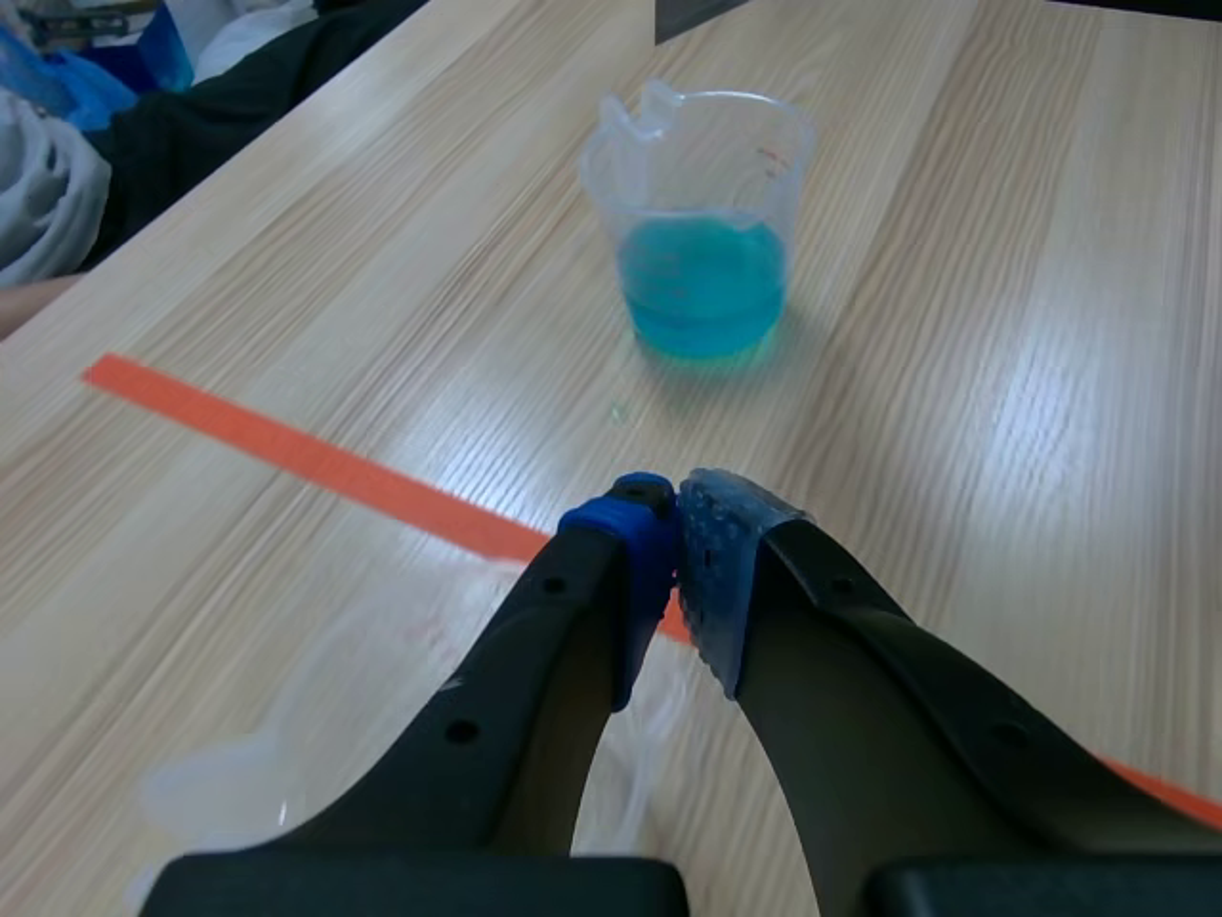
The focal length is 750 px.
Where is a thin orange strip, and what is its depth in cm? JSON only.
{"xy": [319, 463], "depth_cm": 33.1}
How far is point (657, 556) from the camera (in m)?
0.12
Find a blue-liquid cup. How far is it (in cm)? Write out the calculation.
Location: (694, 182)
Opposite edges: (660, 348), (709, 93)
Size in the image = √((709 - 660)² + (348 - 93)²) = 260 px
Physical size ≈ 11.2 cm
Depth = focal length × physical size / size in the image = 750 × 11.2 / 260 = 32.3 cm
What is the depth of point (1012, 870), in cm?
4.4
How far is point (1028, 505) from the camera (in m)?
0.29
